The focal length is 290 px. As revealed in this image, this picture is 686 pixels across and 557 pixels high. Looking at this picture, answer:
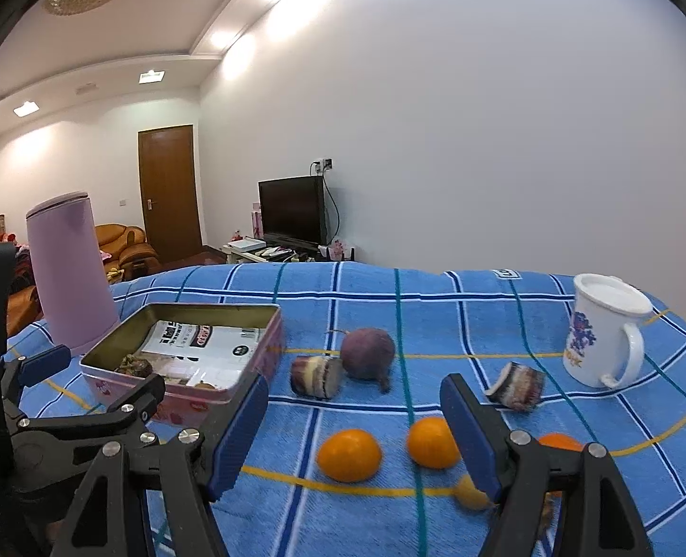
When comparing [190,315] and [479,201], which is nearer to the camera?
[190,315]

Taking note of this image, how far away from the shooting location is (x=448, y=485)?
5.70 inches

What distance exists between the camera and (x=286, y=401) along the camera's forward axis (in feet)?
0.775

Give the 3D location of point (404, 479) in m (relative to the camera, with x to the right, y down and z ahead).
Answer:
(0.040, 0.132, 0.155)

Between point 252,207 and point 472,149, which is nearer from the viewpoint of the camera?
point 472,149

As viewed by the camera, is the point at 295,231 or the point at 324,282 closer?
the point at 324,282

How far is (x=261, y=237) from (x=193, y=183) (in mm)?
2447

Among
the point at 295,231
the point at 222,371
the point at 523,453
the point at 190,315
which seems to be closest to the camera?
the point at 523,453

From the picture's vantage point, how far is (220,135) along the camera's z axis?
3.068m

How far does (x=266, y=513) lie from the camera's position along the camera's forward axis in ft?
0.428

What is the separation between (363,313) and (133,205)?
4451 millimetres

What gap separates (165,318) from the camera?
0.342 meters

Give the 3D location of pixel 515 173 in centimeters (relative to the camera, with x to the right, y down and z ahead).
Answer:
(70.3, -44.8, 99.7)

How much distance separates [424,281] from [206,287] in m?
0.304

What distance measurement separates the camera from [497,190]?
3.551 ft

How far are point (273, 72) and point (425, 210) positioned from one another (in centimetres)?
188.6

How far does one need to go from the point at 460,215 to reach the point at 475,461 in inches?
52.25

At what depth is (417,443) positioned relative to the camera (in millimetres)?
161

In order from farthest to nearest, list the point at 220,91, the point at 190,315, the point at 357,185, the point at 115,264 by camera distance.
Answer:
the point at 220,91 → the point at 115,264 → the point at 357,185 → the point at 190,315

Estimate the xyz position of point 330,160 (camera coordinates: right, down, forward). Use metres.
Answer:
(-0.082, -0.766, 1.789)

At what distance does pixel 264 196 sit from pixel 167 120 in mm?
2945

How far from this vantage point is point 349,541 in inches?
4.46

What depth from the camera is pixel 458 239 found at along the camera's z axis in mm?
1285
